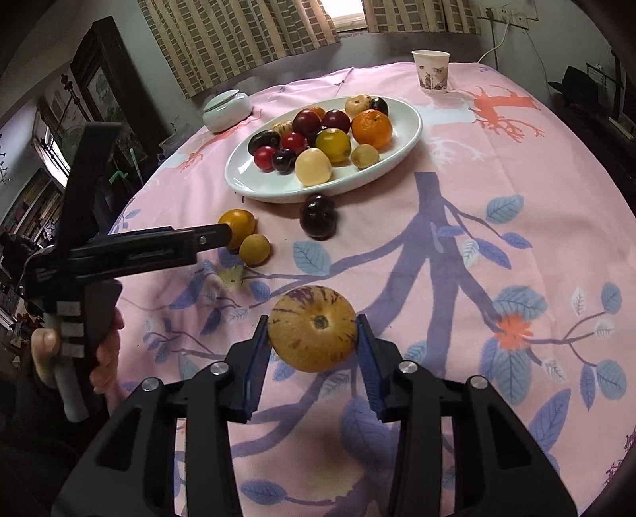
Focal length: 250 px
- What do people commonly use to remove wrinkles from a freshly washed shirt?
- A clothes iron
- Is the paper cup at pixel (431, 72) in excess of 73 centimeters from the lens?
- Nope.
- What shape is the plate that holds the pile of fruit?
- The plate is oval.
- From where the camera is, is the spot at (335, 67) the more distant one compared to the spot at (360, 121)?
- Yep.
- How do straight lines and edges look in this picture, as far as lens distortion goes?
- Curved, like a wide-angle lens
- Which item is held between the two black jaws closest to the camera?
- A round yellowish item with brown streaks is between the jaws.
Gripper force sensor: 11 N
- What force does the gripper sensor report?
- The gripper sensor reports a force of 11 N.
